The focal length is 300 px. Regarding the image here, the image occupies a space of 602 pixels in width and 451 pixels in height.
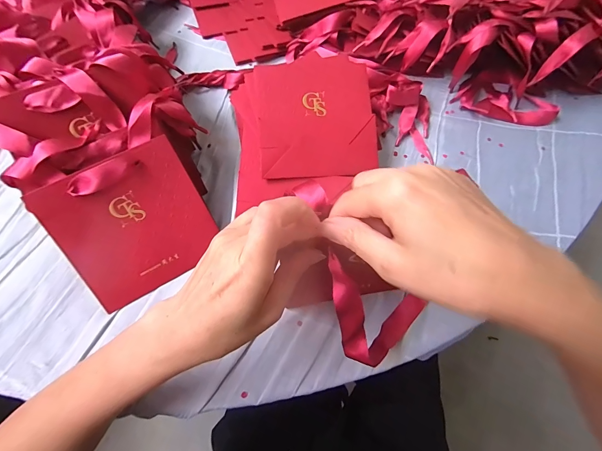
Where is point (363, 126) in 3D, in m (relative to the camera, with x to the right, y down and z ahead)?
(0.074, -0.118, 0.357)

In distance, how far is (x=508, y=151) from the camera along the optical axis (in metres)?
0.41

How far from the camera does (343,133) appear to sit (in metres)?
0.35

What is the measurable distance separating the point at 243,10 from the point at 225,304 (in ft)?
1.70

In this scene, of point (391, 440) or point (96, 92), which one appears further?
point (391, 440)

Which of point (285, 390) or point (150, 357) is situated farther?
point (285, 390)

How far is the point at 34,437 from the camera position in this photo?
0.718ft

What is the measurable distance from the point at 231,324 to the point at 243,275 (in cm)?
3.5

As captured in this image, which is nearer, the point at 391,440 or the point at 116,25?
the point at 116,25

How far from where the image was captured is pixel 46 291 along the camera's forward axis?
0.32 m

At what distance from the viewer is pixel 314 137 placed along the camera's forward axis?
0.35m

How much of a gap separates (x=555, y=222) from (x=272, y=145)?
0.35 meters

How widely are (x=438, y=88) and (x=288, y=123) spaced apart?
0.868ft

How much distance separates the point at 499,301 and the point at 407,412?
50.5 cm

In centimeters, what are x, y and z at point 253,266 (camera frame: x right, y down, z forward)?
(-2.7, 2.3, 16.9)

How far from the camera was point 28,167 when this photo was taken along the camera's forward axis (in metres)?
0.27

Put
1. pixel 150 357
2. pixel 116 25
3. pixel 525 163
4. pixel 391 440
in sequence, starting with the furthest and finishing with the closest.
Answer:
pixel 391 440 > pixel 525 163 > pixel 116 25 > pixel 150 357

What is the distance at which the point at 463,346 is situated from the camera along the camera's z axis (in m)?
1.04

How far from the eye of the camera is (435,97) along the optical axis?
0.45m

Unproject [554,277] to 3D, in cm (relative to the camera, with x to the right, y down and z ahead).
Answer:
(11.0, 2.2, 13.6)

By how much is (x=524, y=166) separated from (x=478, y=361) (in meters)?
0.85

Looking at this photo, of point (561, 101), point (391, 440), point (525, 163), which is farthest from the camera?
point (391, 440)

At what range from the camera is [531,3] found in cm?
39.3
